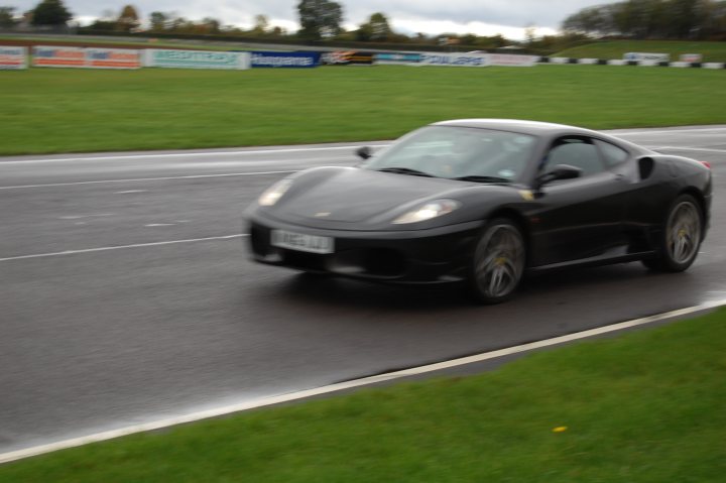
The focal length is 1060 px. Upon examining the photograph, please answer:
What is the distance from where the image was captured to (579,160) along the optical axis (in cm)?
878

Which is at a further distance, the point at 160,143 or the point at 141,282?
the point at 160,143

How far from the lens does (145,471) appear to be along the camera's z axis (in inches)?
155

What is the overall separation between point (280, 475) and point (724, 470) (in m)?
1.70

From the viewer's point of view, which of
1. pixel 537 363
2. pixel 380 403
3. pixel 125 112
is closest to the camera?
pixel 380 403

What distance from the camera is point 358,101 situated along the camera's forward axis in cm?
3628

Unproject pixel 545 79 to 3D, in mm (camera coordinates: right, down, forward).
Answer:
(9360, -8348, 54688)

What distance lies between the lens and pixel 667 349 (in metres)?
6.02

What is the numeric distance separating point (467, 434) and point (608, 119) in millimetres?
28712

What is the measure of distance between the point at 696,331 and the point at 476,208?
1.84m

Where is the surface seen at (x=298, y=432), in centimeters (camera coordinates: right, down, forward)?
(-27, 79, 443)

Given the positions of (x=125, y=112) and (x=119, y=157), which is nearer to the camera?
(x=119, y=157)

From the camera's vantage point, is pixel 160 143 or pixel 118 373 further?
pixel 160 143

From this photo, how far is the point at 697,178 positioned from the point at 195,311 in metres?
4.85

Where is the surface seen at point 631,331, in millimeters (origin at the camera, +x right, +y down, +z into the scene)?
(1804, 603, 7141)

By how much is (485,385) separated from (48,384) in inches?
88.5

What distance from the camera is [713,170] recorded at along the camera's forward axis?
59.9ft

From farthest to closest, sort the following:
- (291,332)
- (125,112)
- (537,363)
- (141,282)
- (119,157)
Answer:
(125,112) → (119,157) → (141,282) → (291,332) → (537,363)

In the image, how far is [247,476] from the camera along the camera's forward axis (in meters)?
3.89

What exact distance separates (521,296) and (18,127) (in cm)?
1824

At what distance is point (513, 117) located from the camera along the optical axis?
31797 millimetres

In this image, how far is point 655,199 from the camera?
360 inches

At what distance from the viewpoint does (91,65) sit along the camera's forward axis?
4962cm
